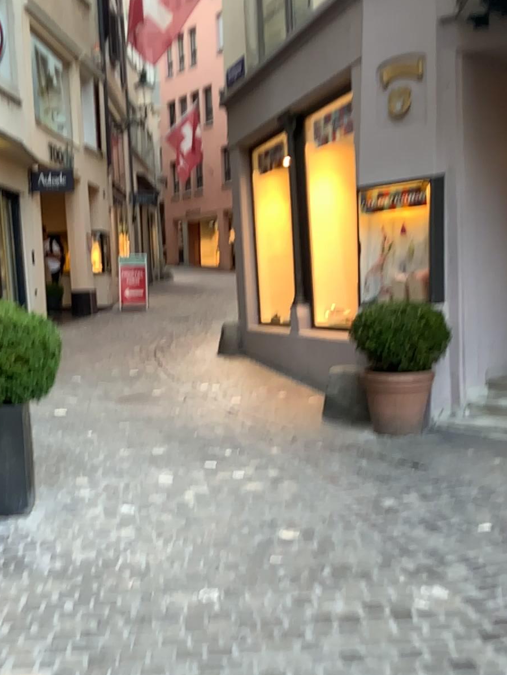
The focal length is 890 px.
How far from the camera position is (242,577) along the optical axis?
3640mm

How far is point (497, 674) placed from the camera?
2772 mm

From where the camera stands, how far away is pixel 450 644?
2.98 metres

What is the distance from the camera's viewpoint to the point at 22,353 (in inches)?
184

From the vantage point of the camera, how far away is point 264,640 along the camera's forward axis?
3.01m

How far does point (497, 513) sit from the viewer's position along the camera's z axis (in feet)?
14.7

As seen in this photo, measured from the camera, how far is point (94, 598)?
341 cm

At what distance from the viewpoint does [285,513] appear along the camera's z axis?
455 centimetres

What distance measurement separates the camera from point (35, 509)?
15.4 ft
